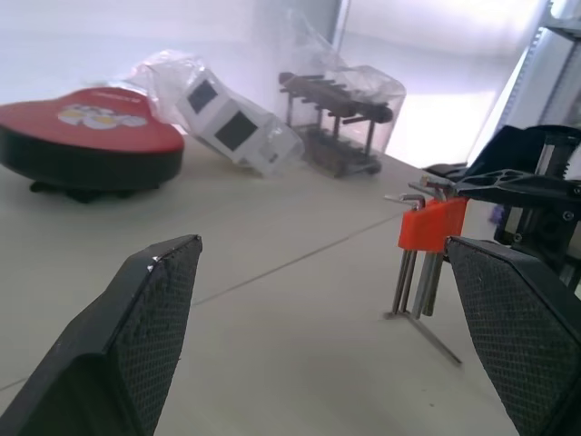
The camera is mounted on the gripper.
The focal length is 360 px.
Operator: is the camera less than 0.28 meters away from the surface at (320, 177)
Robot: no
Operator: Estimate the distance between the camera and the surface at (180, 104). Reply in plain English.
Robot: I'd say 0.481 meters.
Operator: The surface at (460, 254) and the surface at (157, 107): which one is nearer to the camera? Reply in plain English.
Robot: Closer: the surface at (460, 254)
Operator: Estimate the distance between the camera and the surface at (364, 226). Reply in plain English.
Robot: Looks like 0.474 meters.
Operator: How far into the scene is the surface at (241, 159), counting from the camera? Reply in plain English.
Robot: Looks like 0.538 meters.
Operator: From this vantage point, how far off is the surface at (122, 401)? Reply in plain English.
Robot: Approximately 0.058 meters.
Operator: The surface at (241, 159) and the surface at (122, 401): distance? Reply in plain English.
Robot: approx 0.497 meters
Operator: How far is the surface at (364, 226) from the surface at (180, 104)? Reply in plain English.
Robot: That's roughly 0.297 meters.
